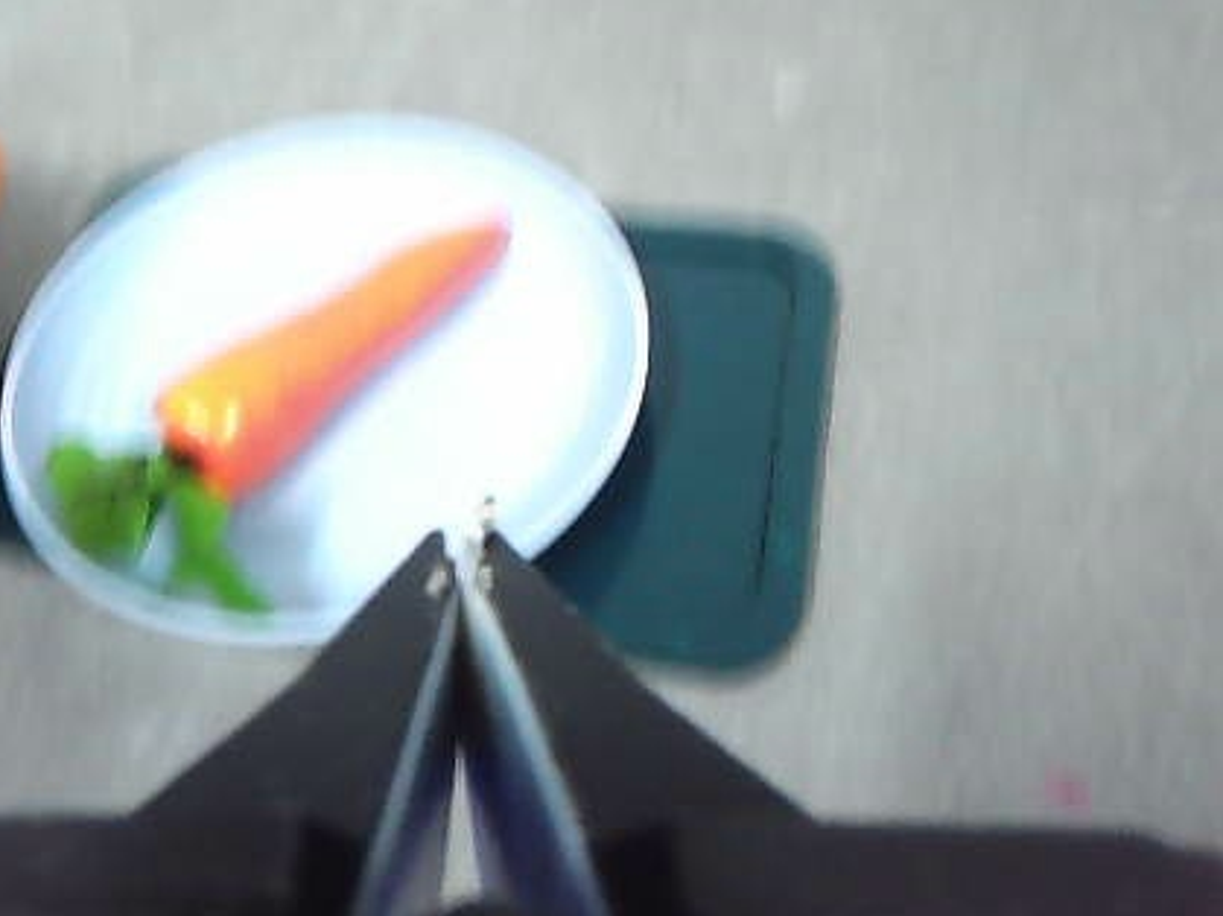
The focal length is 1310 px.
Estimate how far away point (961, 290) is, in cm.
44.2
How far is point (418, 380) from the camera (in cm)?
42.9
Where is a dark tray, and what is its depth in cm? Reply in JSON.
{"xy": [731, 462], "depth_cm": 40.1}
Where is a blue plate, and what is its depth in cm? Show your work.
Pixel: (541, 447)
Opposite edges: (10, 498), (629, 245)
Apparent size = sqrt((629 - 10)^2 + (498 - 245)^2) = 669 px
True size ≈ 20.3 cm
Depth = focal length * true size / apparent size = 1310 * 20.3 / 669 = 39.8 cm
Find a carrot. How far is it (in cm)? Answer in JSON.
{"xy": [325, 354], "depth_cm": 40.1}
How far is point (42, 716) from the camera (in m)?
0.374
